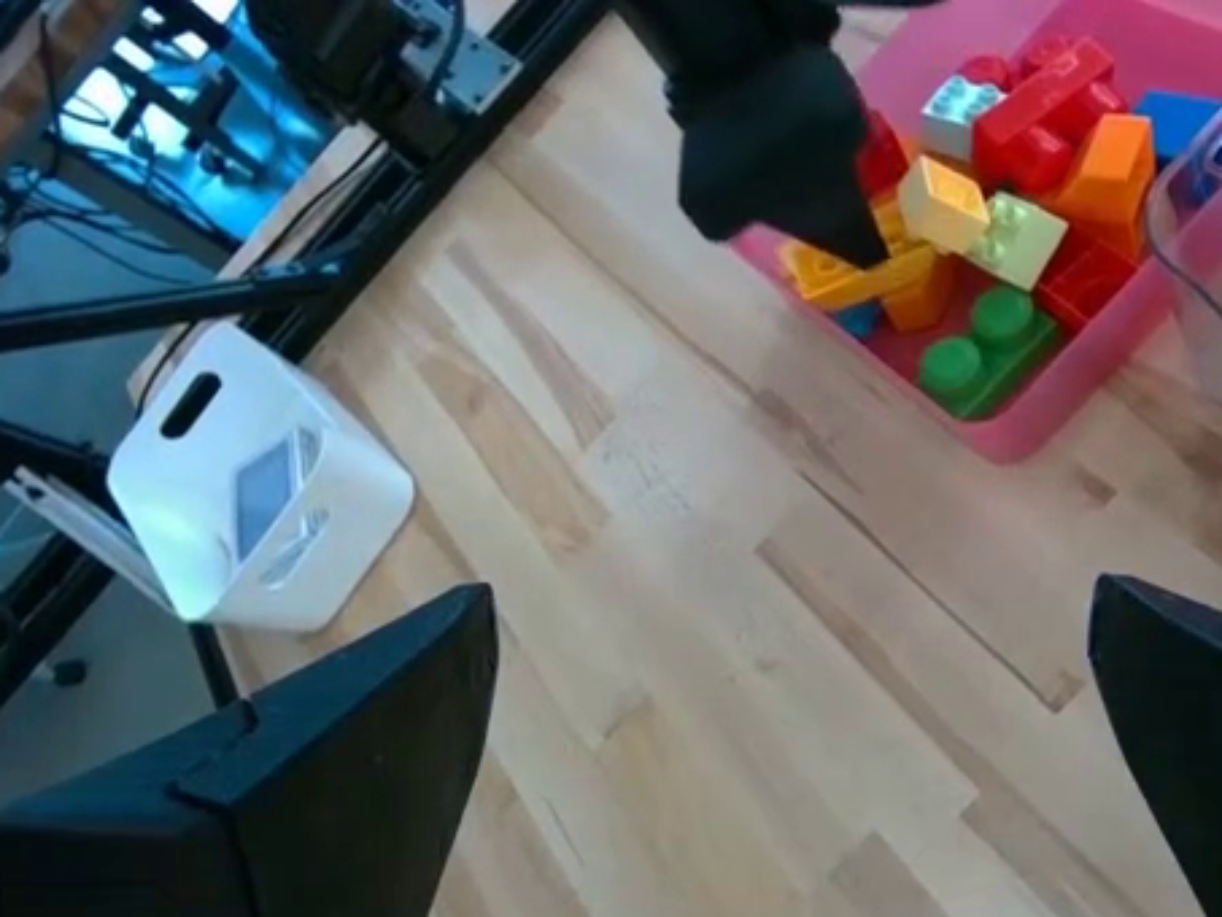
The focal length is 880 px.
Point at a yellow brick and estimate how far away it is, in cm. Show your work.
Pixel: (942, 206)
Edges: (900, 186), (987, 229)
Size in the image = √((987 - 900)² + (229 - 186)²) = 97 px
Actual size ≈ 4.3 cm
Distance from the camera = focal length · actual size / size in the image = 880 · 4.3 / 97 = 39.0 cm
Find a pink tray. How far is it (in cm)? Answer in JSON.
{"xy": [1188, 44], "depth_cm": 43.2}
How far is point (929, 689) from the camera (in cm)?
38.2
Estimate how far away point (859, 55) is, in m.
0.530
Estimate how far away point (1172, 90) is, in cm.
42.9
